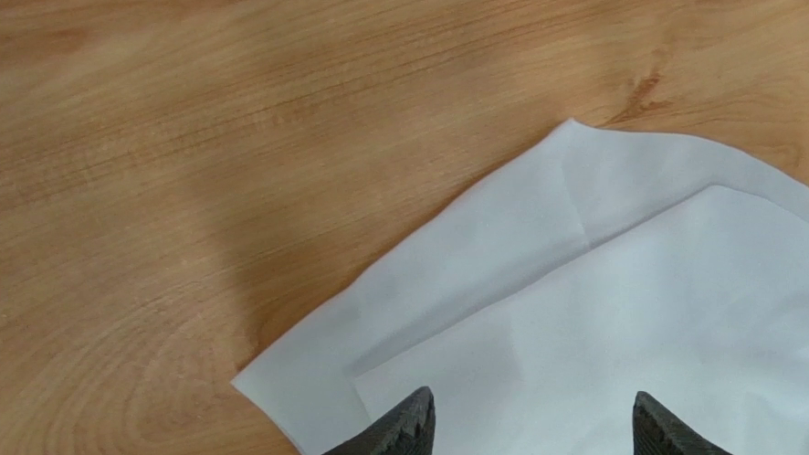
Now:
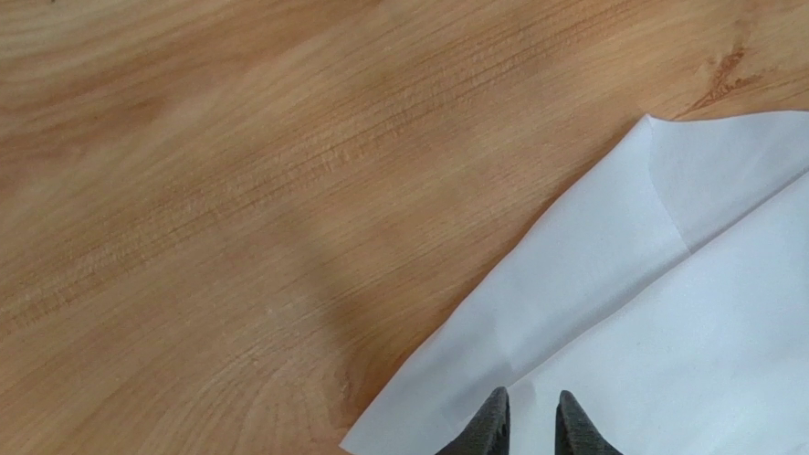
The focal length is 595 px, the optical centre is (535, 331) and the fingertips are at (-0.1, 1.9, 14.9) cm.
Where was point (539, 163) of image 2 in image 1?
[466, 152]
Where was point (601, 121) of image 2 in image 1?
[527, 122]
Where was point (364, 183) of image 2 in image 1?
[295, 147]
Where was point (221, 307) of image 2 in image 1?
[131, 252]
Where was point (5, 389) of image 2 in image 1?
out of view
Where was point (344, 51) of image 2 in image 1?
[287, 16]
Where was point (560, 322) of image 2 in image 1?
[464, 298]
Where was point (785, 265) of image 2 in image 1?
[673, 270]
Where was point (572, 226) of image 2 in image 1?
[488, 211]
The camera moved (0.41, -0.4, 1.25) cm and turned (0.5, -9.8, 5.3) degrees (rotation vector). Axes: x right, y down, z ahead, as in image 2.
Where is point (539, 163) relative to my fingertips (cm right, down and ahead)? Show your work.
In image 1: (466, 152)
Lens distortion: small
Without the rotation = (466, 152) rotated by (-0.5, 9.8, -5.3) degrees = (552, 161)
Disparity in x = 552 - 539 = 13 px
Pixels from centre = 552 - 535 = 17 px
Depth = (focal length × move right - pixels from centre × move ahead) / disparity = (595 × 0.41 - 17 × 1.25) / 13 = (243.95 - 21.25) / 13 = 222.7 / 13 = 17.1 cm
Right of the camera = (x - centre x) × depth / focal length = (539 - 535) × 17.1 / 595 = 0.1 cm
Down from the camera = (y - centre y) × depth / focal length = (163 - 331) × 17.1 / 595 = -4.8 cm
From the fingertips = (right, down, depth) - fingertips = (0.1, -4.8, 17.1) - (-0.1, 1.9, 14.9) = (0.2, -6.7, 2.2) cm
Between the fingers? no
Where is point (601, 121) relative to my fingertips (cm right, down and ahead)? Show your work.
In image 1: (527, 122)
Lens distortion: small
Without the rotation = (527, 122) rotated by (-0.5, 9.8, -5.3) degrees = (610, 123)
Disparity in x = 610 - 601 = 9 px, too small to triangulate
Depth by eye ≈ 16.5 cm
Right of the camera = (x - centre x) × depth / focal length = (601 - 535) × 16.5 / 595 = 1.8 cm
Down from the camera = (y - centre y) × depth / focal length = (121 - 331) × 16.5 / 595 = -5.8 cm
From the fingertips = (right, down, depth) - fingertips = (1.8, -5.8, 16.5) - (-0.1, 1.9, 14.9) = (1.9, -7.7, 1.6) cm
Between the fingers? no
